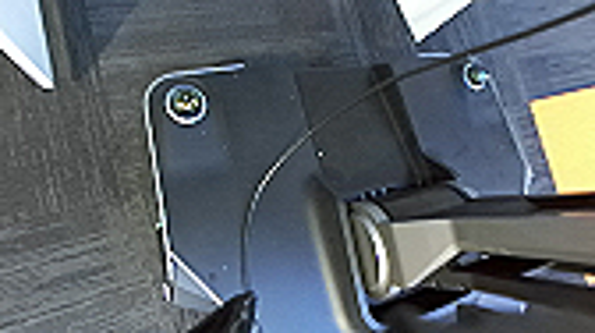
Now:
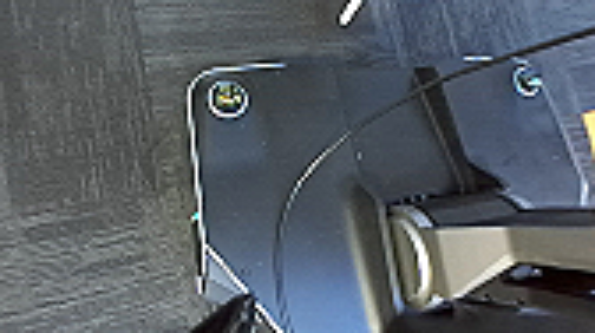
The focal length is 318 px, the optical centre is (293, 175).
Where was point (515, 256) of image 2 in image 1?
[458, 246]
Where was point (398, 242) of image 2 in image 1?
[359, 238]
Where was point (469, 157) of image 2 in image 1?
[423, 150]
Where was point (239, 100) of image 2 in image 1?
[197, 104]
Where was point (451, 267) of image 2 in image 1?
[406, 258]
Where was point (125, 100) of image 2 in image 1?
[81, 107]
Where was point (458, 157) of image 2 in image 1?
[414, 151]
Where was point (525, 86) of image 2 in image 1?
[474, 81]
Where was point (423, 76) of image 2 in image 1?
[381, 72]
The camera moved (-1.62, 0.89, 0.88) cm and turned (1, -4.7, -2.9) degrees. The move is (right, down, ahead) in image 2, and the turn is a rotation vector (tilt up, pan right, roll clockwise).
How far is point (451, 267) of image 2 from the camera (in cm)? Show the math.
In image 1: (406, 258)
Lens distortion: small
With the camera's turn undone = (406, 258) rotated by (-1, 4.7, 2.9) degrees = (432, 273)
Shift in x = 432 - 451 = -19 px
Pixels from centre = 432 - 293 = 139 px
Depth = (focal length * move right - pixels from centre * move ahead) / shift = (318 * (-1.62) - 139 * 0.88) / (-19) = (-515.16 - 122.32) / (-19) = -637.48 / (-19) = 33.6 cm
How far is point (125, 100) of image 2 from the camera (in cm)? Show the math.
In image 1: (81, 107)
Lens distortion: small
With the camera's turn undone = (81, 107) rotated by (-1, 4.7, 2.9) degrees = (121, 106)
Shift in y = 106 - 100 = 6 px, too small to triangulate
Depth: about 66.7 cm
